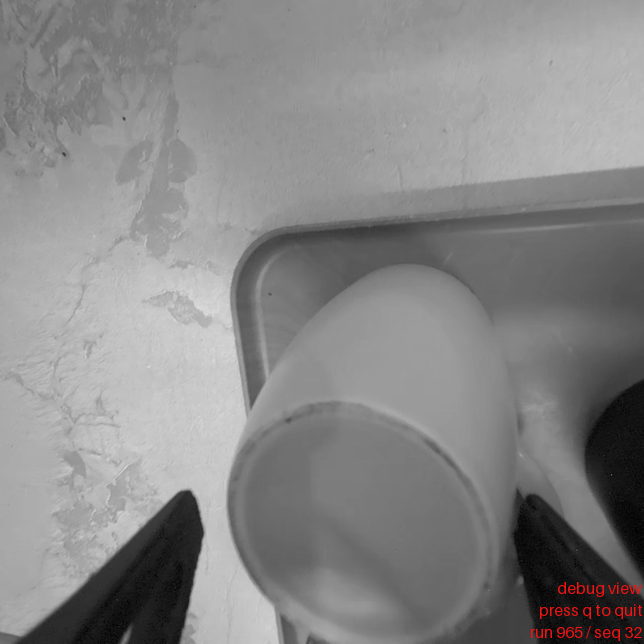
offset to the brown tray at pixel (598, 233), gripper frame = right: 0.094 m / up: 0.049 m / forward: 0.079 m
